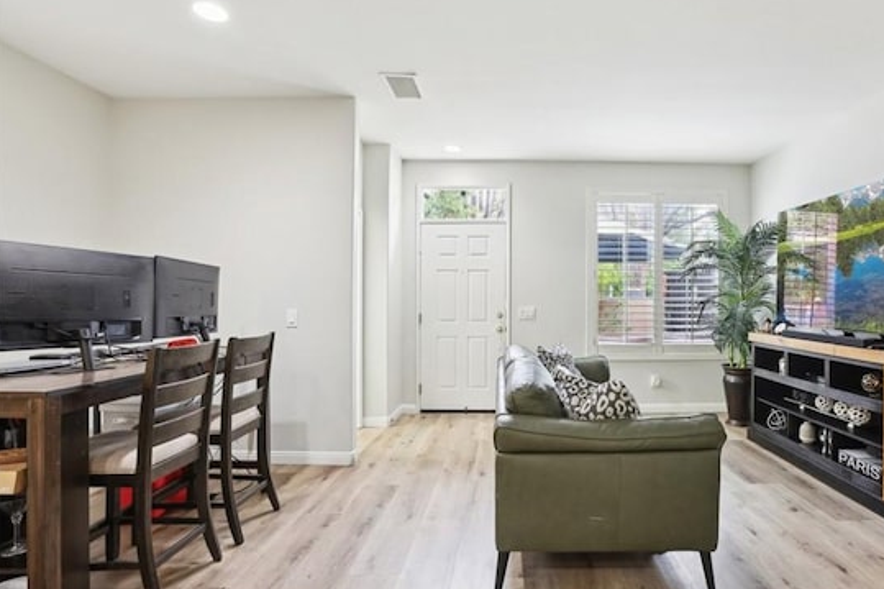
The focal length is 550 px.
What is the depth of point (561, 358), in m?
3.741
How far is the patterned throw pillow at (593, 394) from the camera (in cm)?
222.9
